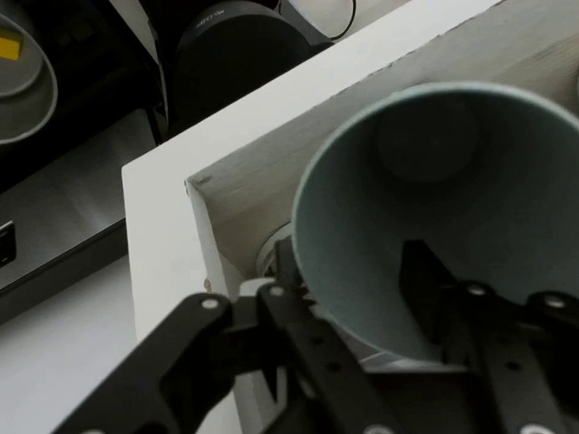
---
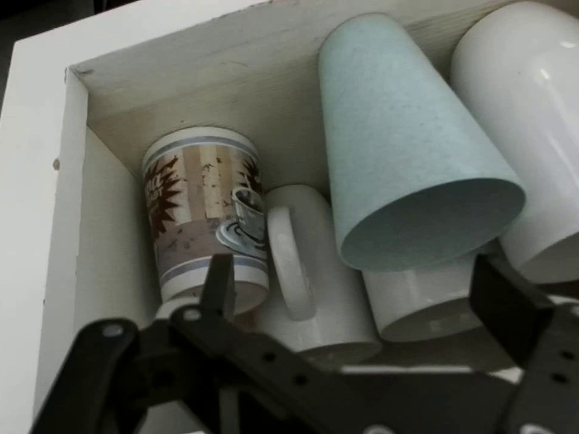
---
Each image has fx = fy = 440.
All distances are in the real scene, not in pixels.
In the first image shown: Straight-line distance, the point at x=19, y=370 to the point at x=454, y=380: 0.73 m.
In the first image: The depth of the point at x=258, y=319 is 0.12 m.
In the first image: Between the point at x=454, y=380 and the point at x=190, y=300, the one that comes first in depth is the point at x=454, y=380.
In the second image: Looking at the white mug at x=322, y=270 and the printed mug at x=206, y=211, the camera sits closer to the printed mug.
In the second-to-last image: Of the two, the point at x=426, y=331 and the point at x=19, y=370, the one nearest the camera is the point at x=426, y=331.
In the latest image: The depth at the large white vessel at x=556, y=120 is 0.22 m.
